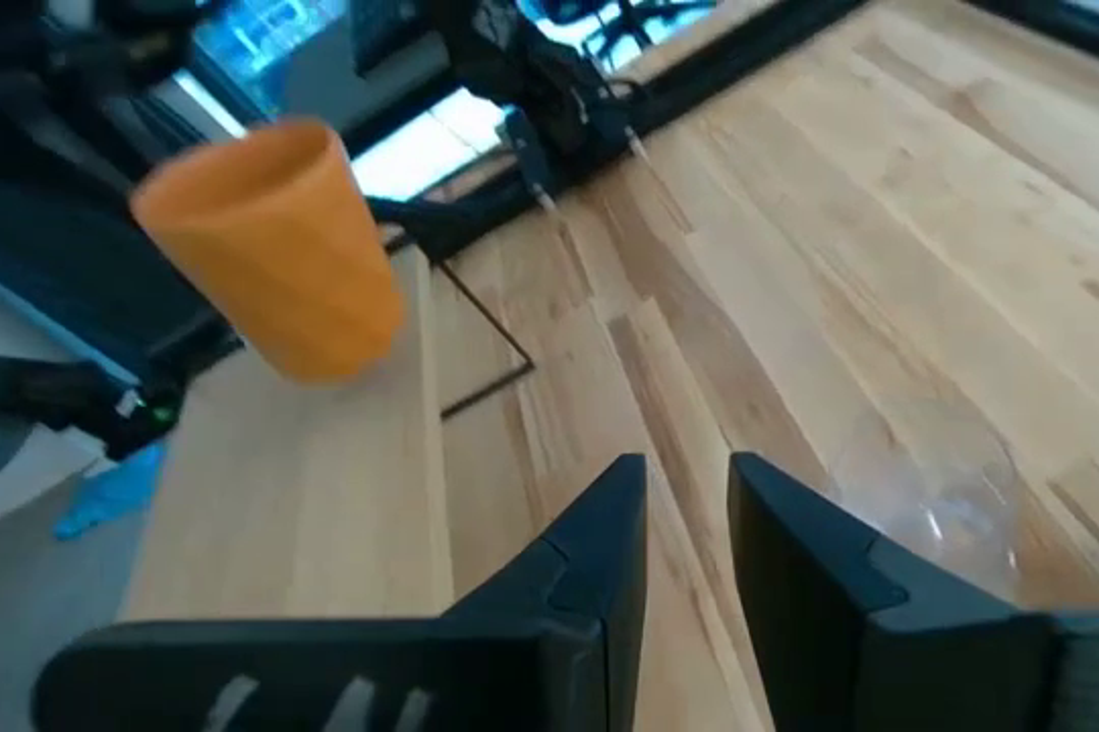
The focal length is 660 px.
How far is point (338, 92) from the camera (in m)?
1.054
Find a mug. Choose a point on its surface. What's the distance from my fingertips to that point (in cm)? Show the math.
Where the fingertips would meet: pixel (693, 482), depth ≈ 10.9 cm
Mug: pixel (275, 242), depth ≈ 26.8 cm
Forward = object depth - fingertip depth = 26.8 - 10.9 = 15.9 cm
Right of the fingertips ≈ -15.5 cm
Down from the fingertips ≈ -7.0 cm
Distance = √(forward² + right² + down²) = √(15.9² + (-15.5)² + (-7.0)²) = 23.3 cm
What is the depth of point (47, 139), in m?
0.274
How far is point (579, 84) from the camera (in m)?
0.643
